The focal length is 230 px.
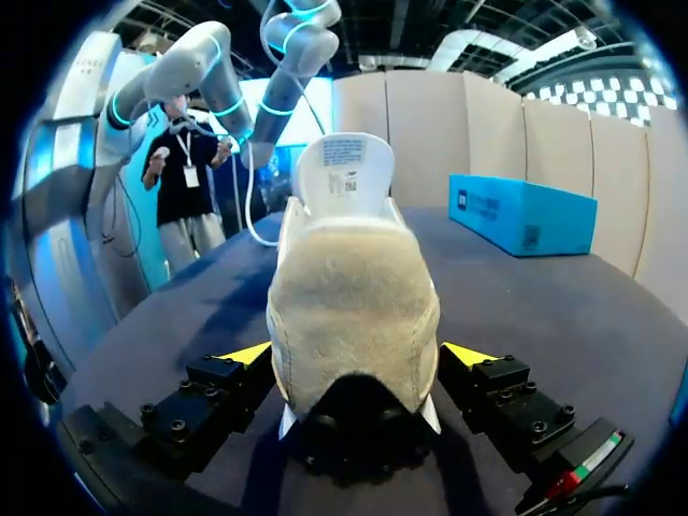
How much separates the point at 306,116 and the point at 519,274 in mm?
1875

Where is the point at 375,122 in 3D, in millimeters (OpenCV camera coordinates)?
(141, -1207, 1641)

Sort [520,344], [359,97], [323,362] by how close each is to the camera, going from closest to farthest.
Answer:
[323,362], [520,344], [359,97]

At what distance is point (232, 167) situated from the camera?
1.540 meters

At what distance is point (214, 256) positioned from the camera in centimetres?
42.2

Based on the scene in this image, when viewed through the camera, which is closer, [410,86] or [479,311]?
[479,311]

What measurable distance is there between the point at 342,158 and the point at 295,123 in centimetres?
183.2

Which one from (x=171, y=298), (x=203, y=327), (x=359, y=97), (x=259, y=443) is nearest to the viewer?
(x=259, y=443)

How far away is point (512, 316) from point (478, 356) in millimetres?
161

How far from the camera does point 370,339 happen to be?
6.6cm

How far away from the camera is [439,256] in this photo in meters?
0.366

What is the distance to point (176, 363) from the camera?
5.73 inches

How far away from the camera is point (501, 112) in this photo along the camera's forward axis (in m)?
1.379

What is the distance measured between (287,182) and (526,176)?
243.7cm

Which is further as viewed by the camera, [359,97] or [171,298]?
[359,97]

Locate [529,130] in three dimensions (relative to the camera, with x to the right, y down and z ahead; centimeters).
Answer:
(167.3, -131.7, 145.0)

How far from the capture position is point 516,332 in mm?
175

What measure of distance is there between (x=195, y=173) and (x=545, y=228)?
130.4cm

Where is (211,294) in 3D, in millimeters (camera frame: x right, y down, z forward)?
(-209, 41, 269)

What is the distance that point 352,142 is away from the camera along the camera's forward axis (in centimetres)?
14.3

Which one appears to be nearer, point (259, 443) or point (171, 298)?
point (259, 443)

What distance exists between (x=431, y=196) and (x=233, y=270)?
1.737 m

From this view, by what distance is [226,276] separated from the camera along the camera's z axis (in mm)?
322
